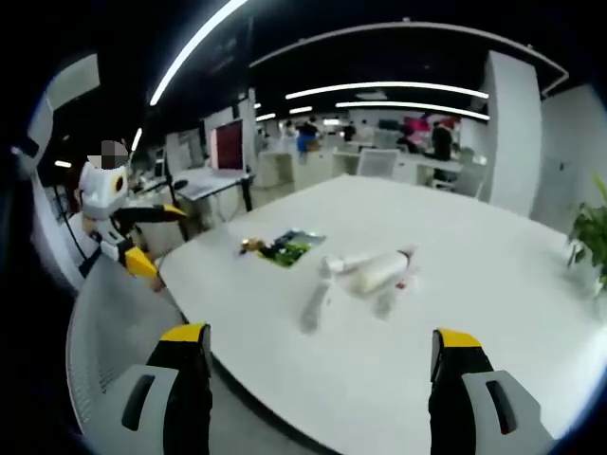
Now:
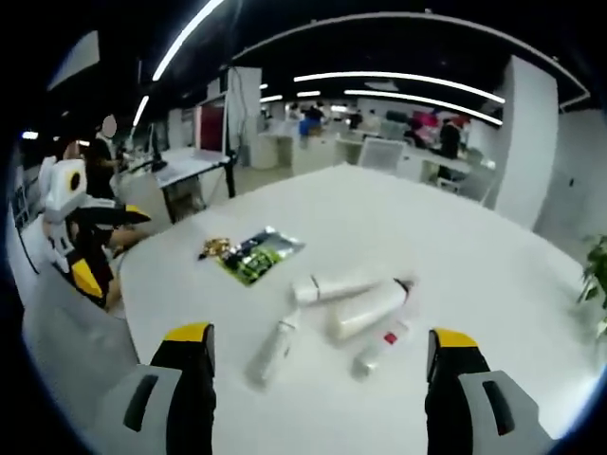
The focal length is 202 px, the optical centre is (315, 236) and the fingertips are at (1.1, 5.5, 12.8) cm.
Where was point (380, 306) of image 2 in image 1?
[391, 266]
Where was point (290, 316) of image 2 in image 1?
[327, 279]
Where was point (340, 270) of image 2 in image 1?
[358, 249]
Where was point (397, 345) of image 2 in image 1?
[407, 292]
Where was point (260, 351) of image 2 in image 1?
[307, 306]
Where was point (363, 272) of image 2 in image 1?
[376, 250]
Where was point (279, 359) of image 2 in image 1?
[324, 307]
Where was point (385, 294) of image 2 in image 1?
[393, 259]
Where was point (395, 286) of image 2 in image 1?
[400, 255]
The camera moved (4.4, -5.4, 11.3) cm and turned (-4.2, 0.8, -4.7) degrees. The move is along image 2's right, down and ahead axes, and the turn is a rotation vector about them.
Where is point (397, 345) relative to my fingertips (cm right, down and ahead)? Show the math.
In image 1: (407, 292)
Lens distortion: too large to triangulate
Depth ~ 20.8 cm
Right of the camera ~ 10.2 cm
Down from the camera ~ 13.5 cm
From the fingertips = (right, down, depth) - fingertips = (10.2, 13.5, 20.8) - (1.1, 5.5, 12.8) = (9.1, 8.0, 8.0) cm
Would closing now pinch that exact spot? no
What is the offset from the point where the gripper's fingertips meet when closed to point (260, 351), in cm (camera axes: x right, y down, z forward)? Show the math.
In image 1: (307, 306)
Lens distortion: too large to triangulate
Depth ~ 22.4 cm
Right of the camera ~ -7.2 cm
Down from the camera ~ 14.8 cm
From the fingertips = (right, down, depth) - fingertips = (-7.2, 14.8, 22.4) - (1.1, 5.5, 12.8) = (-8.3, 9.3, 9.6) cm
Would closing now pinch that exact spot? no
